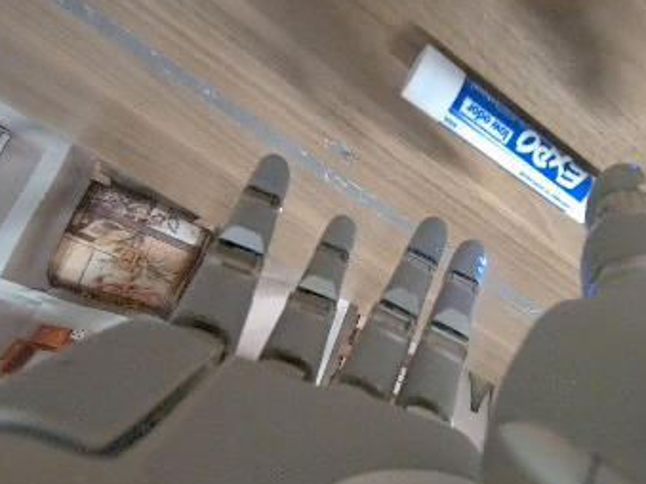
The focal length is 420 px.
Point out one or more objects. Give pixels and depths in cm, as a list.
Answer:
- pen [502,124]: 15.2 cm

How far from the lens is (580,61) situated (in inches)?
5.19

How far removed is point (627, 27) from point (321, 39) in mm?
111

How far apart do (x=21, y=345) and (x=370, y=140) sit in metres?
0.405

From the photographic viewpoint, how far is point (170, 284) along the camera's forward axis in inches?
19.19

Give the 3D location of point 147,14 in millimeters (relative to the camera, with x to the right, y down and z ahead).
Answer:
(-80, -98, 229)

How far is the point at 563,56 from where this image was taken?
0.438ft

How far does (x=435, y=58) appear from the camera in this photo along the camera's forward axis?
0.152 meters

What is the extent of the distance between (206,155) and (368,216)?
13.3 cm

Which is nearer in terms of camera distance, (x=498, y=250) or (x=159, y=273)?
(x=498, y=250)

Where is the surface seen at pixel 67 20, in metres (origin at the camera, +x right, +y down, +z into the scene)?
(-0.137, -0.111, 0.273)

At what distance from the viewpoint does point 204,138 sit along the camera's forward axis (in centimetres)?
31.8

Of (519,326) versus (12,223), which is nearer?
(519,326)

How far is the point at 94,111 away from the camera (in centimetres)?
37.6

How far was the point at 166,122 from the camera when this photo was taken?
32.7 centimetres

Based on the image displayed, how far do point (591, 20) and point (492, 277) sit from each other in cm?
18.8

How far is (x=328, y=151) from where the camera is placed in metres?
0.253

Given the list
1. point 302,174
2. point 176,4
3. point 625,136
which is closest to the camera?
point 625,136
